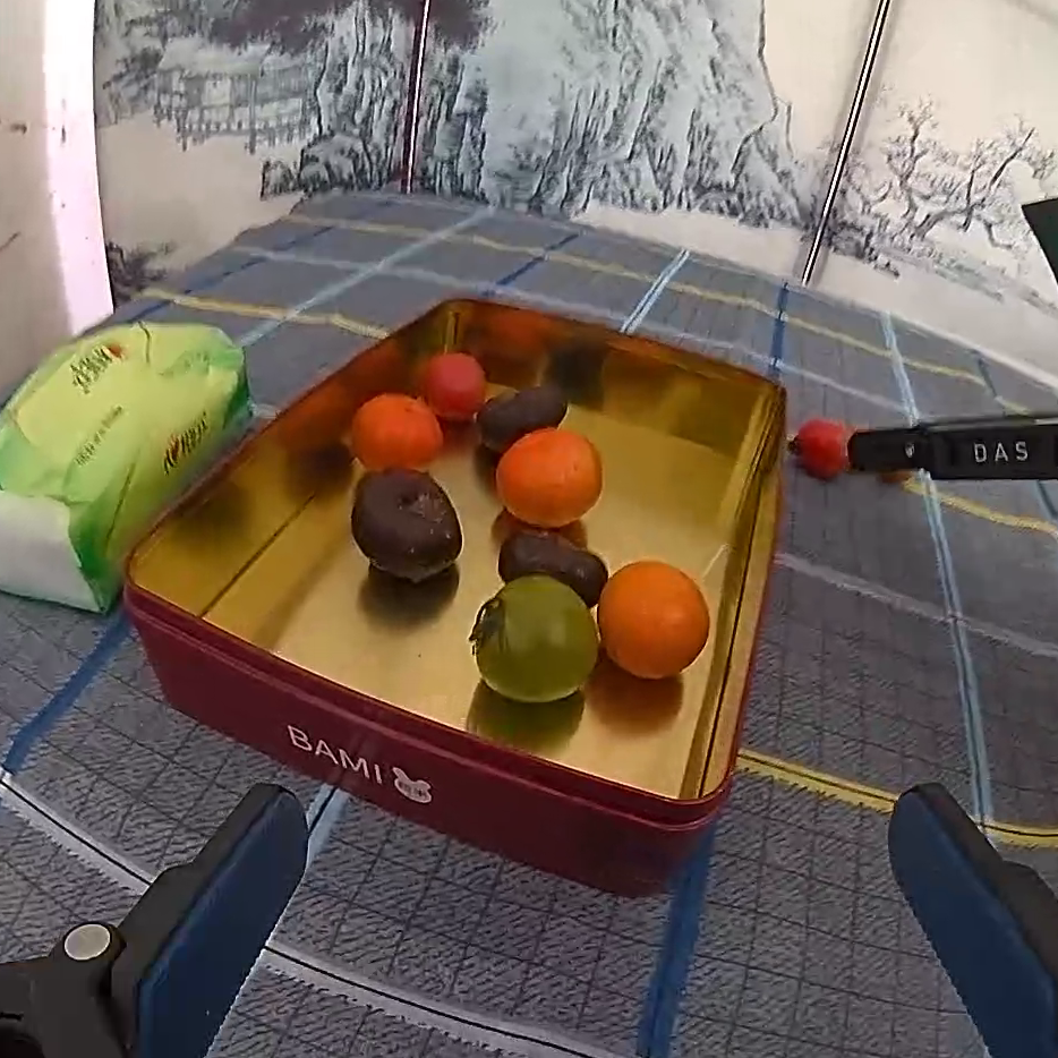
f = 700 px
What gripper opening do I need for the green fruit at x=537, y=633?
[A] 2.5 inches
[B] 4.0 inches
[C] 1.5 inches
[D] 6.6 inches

[C]

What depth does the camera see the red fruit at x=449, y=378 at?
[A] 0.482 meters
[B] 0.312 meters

[B]

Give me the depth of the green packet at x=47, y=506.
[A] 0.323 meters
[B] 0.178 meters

[B]

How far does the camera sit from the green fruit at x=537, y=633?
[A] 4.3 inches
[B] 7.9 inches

[B]

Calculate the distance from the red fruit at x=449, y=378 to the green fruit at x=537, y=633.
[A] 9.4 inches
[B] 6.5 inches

[B]

